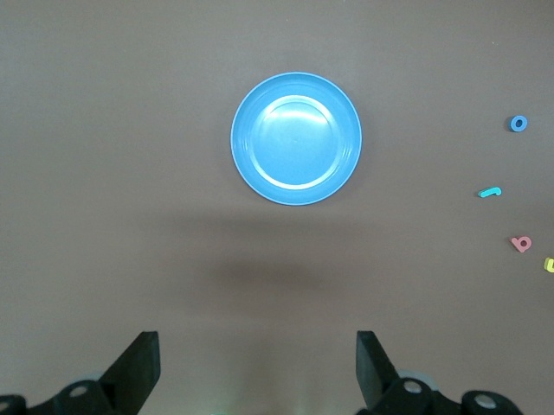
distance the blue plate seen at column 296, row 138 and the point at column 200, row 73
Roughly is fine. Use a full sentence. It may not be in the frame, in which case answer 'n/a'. The segment joining the blue plate seen at column 296, row 138 and the point at column 200, row 73 has a length of 0.18 m.
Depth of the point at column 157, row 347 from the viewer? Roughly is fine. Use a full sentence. The point at column 157, row 347 is at a depth of 0.16 m.
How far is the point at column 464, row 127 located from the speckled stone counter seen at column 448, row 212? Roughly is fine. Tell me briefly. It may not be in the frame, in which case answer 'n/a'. n/a
